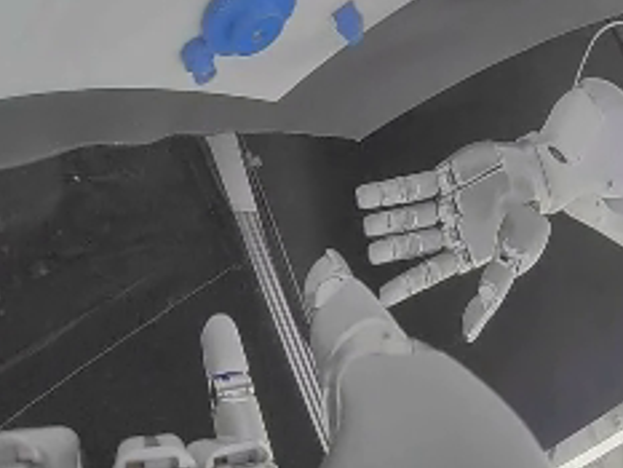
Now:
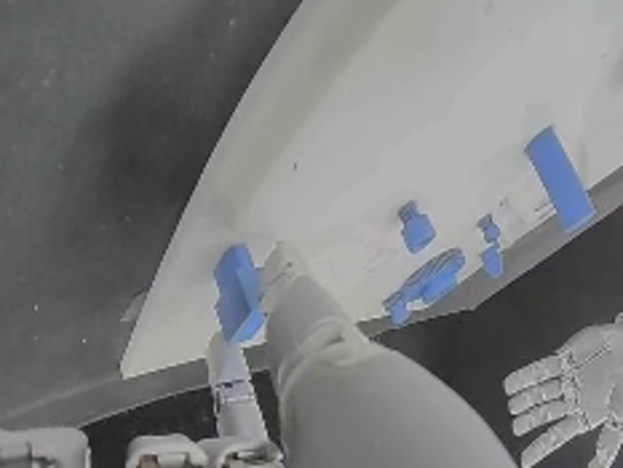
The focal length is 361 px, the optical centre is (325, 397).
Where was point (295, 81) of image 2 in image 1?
out of view
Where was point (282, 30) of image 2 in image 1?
out of view
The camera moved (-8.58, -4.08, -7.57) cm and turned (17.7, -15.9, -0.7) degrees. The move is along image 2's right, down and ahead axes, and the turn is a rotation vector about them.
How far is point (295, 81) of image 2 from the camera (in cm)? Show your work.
Match in image 1: out of view, so can't triangulate
Depth ≈ 7.5 cm
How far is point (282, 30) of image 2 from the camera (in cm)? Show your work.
Match in image 1: out of view, so can't triangulate
Depth ≈ 7.4 cm
